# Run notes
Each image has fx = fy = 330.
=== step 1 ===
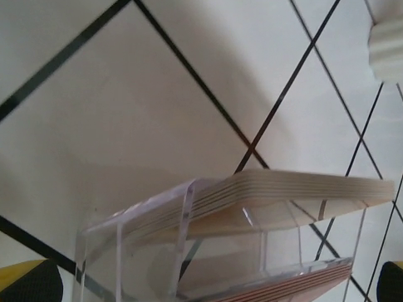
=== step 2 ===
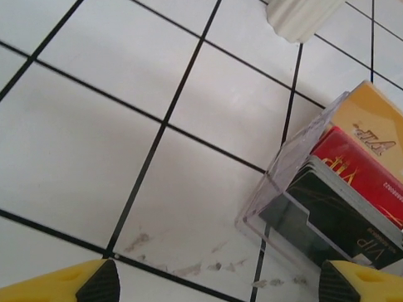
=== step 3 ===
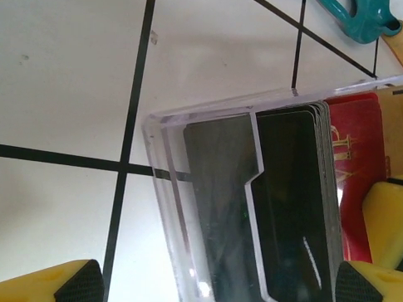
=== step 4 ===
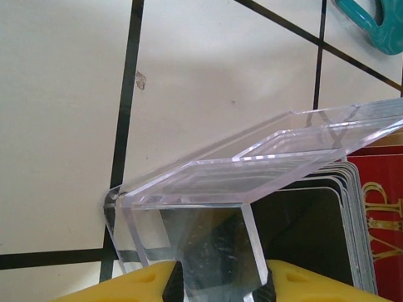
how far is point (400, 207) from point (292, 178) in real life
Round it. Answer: 5 centimetres.
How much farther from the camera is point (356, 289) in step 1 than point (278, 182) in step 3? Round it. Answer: 15 centimetres.
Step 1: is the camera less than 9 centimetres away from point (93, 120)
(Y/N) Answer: N.
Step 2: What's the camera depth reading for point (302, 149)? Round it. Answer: 22 centimetres.
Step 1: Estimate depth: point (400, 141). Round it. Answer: 33 centimetres.
